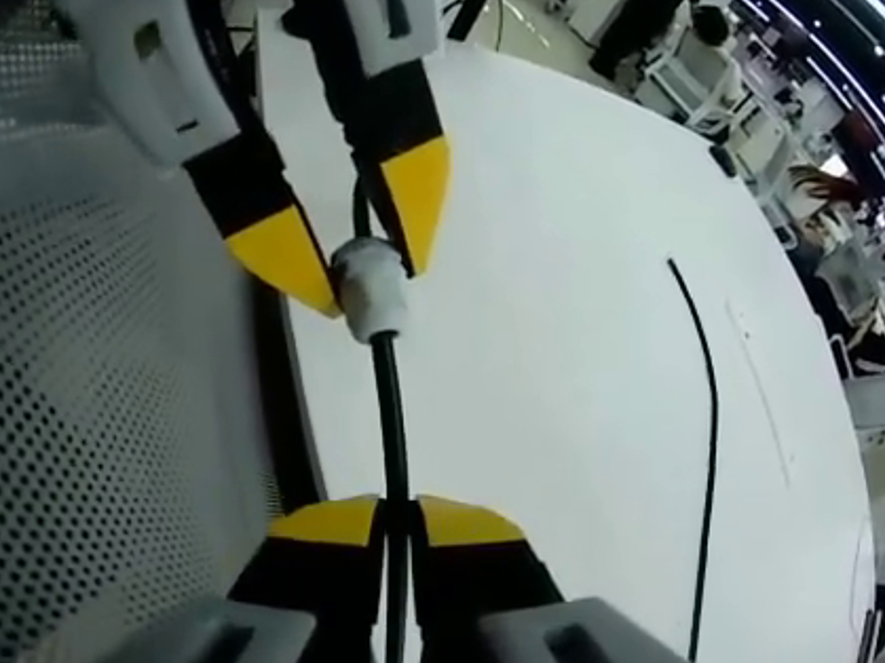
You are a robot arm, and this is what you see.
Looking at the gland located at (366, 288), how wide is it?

It measures about 0.7 inches.

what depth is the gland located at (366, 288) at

About 4.6 inches from the camera.

